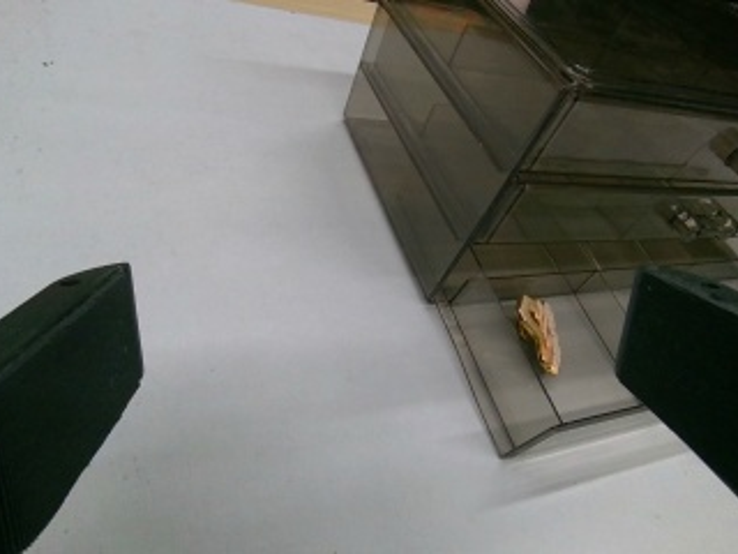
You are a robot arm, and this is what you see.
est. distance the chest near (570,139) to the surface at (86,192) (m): 0.183
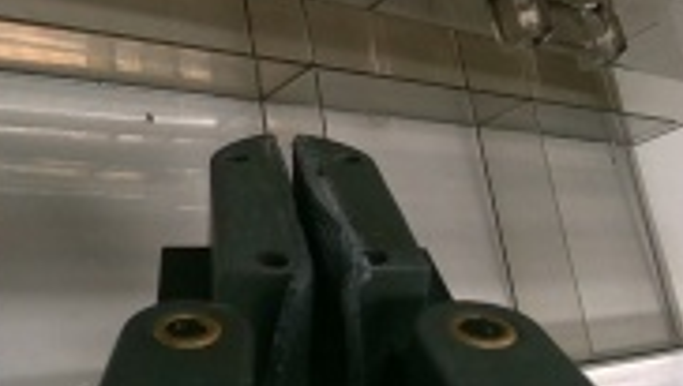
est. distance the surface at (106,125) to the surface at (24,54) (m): 0.021
